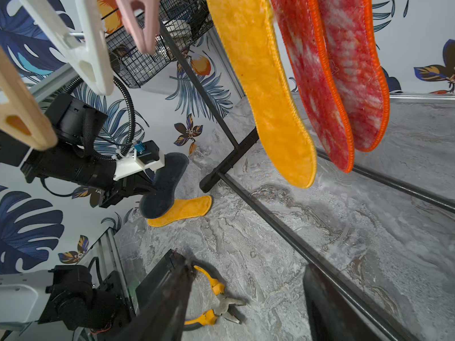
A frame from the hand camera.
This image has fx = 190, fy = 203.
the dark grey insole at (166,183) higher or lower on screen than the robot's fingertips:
higher
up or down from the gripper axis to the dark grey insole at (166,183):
down
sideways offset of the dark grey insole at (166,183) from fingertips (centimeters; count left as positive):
19.8
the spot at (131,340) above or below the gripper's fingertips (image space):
below
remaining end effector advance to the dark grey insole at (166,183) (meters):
0.330
